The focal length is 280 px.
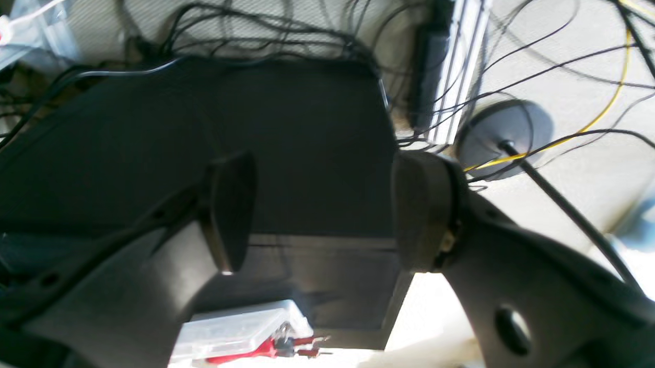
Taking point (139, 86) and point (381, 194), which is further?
point (139, 86)

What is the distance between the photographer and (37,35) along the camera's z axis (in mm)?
550

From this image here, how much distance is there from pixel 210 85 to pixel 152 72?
0.153m

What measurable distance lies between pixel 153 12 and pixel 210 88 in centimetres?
26.6

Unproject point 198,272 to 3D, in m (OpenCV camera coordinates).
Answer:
(-0.039, 0.027, 0.086)

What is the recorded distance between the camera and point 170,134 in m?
0.360

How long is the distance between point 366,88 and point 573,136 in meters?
0.596

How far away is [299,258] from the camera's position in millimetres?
250

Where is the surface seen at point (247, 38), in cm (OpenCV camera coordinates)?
(-16.8, -30.5, 59.9)

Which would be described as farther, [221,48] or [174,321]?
[221,48]

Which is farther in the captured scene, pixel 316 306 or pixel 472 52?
pixel 472 52

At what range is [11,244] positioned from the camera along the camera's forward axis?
0.824ft

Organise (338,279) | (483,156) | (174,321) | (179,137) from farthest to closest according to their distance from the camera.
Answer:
1. (483,156)
2. (179,137)
3. (338,279)
4. (174,321)

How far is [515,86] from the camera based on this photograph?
0.642 meters

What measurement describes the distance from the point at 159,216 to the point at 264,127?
12.26 inches

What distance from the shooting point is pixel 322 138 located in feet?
1.155

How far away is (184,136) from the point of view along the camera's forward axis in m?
0.356

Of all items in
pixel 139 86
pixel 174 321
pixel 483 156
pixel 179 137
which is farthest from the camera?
pixel 483 156

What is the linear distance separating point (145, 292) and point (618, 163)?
1.088 m

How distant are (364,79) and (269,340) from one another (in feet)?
1.483

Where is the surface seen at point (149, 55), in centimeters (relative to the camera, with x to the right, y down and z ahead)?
(-39.3, -28.4, 63.1)

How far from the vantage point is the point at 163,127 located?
1.228ft

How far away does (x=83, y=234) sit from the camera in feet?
0.799
